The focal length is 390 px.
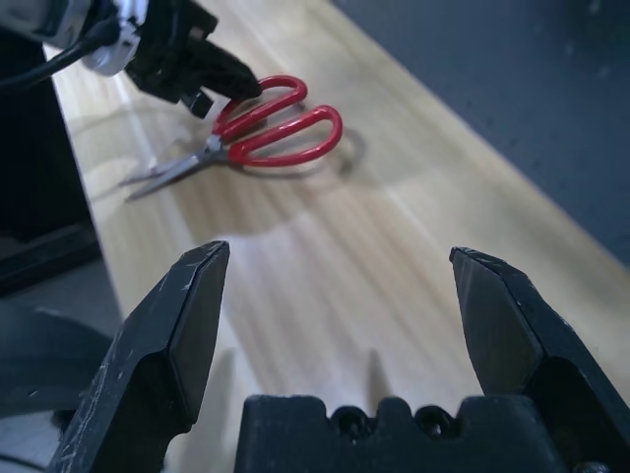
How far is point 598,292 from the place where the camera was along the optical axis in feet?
0.77

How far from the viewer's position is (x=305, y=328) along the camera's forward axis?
224mm

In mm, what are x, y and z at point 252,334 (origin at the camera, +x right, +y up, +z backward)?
(-32, -58, -223)

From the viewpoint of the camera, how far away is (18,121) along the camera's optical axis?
720 millimetres

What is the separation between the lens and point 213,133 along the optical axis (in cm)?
29.7

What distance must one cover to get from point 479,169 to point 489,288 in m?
0.22

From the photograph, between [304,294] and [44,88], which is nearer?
[304,294]

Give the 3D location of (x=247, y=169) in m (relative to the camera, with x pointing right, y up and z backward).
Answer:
(-0.046, 0.048, -0.294)

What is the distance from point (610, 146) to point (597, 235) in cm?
6.0

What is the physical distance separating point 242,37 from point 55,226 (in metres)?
0.80

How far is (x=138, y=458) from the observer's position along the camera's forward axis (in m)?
0.07

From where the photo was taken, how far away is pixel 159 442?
0.08 m

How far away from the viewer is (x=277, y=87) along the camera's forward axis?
34.4 cm

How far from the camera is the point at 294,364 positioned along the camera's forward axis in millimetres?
213

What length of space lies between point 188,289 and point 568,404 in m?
0.09

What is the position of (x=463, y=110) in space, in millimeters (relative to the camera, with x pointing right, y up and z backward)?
(126, 100, -320)

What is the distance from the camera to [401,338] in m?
0.22

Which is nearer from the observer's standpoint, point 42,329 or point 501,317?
point 501,317

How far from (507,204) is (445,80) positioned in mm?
121

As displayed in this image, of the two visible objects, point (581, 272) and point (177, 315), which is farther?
point (581, 272)

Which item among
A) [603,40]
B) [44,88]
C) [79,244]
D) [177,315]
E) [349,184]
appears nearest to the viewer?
[177,315]

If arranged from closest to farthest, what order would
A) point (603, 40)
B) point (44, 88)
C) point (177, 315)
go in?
point (177, 315) → point (603, 40) → point (44, 88)

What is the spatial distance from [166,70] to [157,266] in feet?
0.41
